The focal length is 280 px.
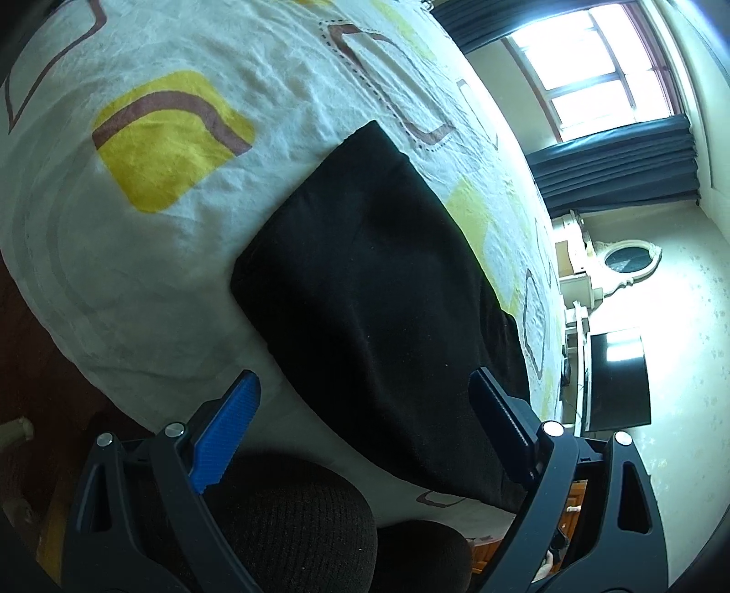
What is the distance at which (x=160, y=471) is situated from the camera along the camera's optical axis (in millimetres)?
46

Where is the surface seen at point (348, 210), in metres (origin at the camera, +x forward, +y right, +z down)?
(0.146, -0.009, -0.045)

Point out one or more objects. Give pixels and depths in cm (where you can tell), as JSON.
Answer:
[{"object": "window", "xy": [588, 69]}, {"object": "television", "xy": [615, 378]}, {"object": "white bedspread", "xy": [172, 256], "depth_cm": 10.0}, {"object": "black pants", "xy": [378, 291], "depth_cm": 15.2}, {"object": "oval mirror", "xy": [625, 259]}]

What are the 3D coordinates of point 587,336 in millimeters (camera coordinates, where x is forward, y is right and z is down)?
(1764, 1840, 347)

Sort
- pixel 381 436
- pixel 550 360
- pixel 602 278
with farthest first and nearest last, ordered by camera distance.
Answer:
1. pixel 602 278
2. pixel 550 360
3. pixel 381 436

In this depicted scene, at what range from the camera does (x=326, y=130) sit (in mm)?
174

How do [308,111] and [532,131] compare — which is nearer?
[308,111]

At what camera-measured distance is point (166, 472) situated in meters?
0.047

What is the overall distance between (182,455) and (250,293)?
72 mm

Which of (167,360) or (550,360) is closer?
(167,360)

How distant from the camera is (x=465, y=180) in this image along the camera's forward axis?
362 millimetres

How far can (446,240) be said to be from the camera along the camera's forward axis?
0.688 ft

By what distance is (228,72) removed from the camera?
12.2 cm

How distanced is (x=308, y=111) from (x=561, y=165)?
10.695 ft

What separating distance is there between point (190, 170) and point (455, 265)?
0.641ft

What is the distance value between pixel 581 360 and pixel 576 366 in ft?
0.440

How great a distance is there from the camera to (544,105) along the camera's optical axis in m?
1.996

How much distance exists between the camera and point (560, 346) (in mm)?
918
